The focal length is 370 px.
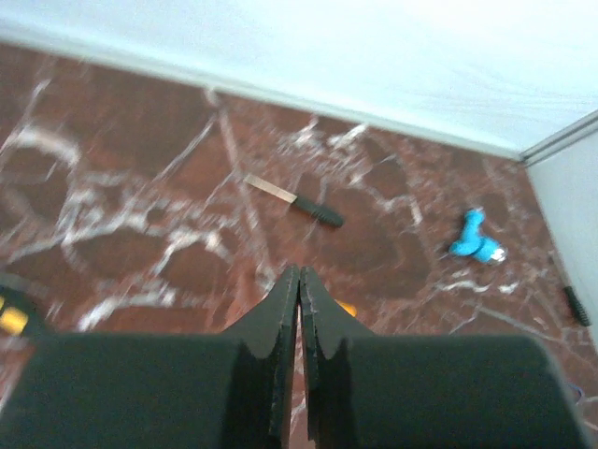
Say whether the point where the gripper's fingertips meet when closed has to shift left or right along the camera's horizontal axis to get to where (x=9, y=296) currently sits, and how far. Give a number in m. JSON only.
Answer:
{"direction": "left", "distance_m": 0.227}

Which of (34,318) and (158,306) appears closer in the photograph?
(34,318)

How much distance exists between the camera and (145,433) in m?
0.03

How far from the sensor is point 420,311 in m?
0.51

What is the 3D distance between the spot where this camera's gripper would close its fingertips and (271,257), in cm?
28.7

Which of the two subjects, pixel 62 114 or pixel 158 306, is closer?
pixel 158 306

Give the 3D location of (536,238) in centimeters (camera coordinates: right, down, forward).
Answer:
(46.1, 2.4, 70.6)

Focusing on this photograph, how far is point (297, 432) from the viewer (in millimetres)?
101

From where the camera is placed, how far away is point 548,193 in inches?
31.98

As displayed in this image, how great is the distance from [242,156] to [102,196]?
0.563 feet

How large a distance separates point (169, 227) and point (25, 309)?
145 mm

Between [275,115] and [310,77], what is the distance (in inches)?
3.12

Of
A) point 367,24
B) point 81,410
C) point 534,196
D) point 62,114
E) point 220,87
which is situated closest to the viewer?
point 81,410

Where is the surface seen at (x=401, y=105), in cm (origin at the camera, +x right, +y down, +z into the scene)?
(17.1, -20.4, 61.7)

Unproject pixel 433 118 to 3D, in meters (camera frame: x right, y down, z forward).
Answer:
(0.241, -0.194, 0.660)

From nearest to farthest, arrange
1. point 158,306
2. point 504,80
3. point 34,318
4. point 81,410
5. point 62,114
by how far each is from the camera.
point 81,410, point 34,318, point 158,306, point 62,114, point 504,80

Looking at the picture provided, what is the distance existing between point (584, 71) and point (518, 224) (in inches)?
10.78

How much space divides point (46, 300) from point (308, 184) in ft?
1.06

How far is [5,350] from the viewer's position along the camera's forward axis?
29.4 cm

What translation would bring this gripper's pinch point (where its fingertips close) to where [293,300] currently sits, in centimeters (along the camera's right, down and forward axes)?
(0.4, 0.4, -4.4)

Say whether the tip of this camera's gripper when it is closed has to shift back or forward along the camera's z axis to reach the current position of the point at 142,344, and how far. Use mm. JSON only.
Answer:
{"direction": "back", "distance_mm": 116}

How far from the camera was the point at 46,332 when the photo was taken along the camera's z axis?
0.978 ft

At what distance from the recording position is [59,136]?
376 mm

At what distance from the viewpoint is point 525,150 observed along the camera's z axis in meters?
0.82

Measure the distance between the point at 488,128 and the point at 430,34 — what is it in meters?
0.31

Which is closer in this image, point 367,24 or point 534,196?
point 367,24

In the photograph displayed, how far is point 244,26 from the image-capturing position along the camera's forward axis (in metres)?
0.44
